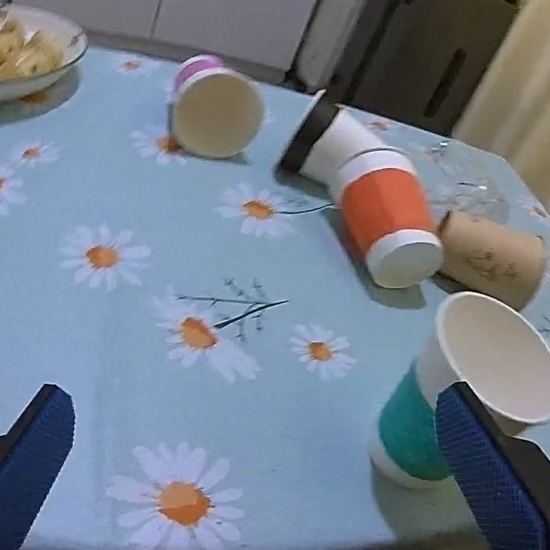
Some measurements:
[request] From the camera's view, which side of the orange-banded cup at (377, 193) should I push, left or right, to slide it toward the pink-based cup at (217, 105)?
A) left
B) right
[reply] B
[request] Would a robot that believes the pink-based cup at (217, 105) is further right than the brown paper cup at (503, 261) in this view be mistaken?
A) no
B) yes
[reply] B
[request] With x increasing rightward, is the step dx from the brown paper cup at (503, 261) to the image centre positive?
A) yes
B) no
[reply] B
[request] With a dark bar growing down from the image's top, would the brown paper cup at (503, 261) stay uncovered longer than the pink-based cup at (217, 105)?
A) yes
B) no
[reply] A
